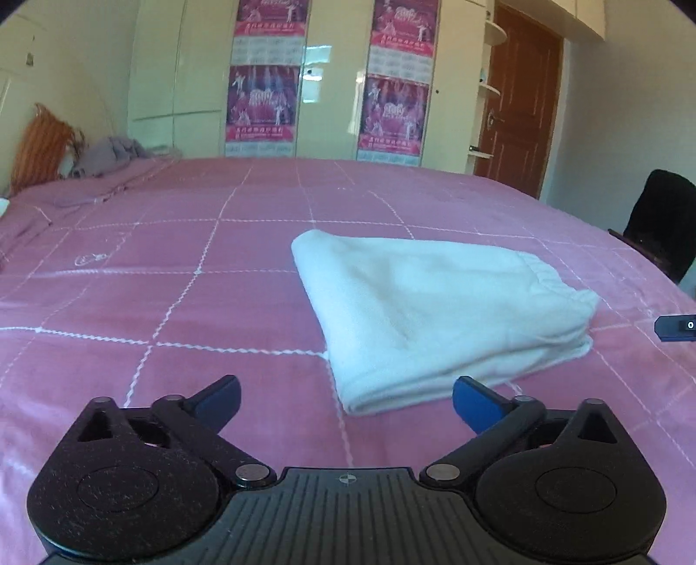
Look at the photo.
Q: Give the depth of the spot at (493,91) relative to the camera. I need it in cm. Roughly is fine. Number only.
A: 205
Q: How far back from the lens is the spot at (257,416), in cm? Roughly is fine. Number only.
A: 24
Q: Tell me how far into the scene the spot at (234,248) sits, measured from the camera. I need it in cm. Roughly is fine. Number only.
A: 52
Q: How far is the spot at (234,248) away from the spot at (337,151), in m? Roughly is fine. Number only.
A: 1.56
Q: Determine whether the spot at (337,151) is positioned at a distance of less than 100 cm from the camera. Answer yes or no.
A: No
